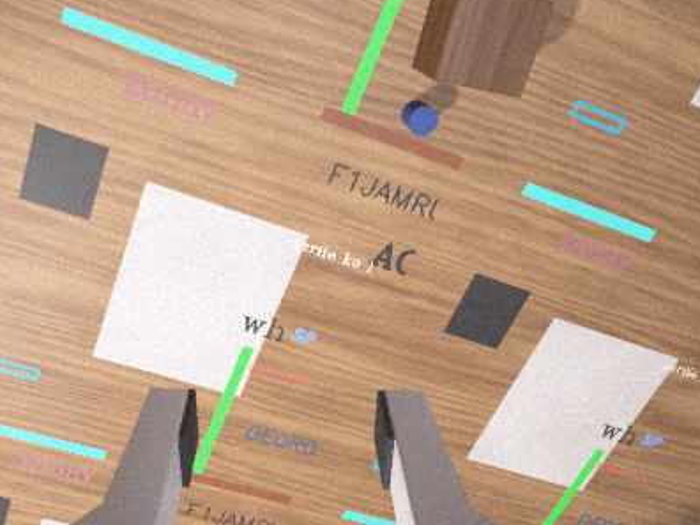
what is distance of the cube at (x=481, y=36) to the camera -> The depth is 31.9 cm.
How far back from the lens is the spot at pixel (x=405, y=80)? -> The camera is 37.1 cm from the spot at pixel (x=405, y=80).
Depth reading at the spot at pixel (x=352, y=122)? -> 37.7 cm.
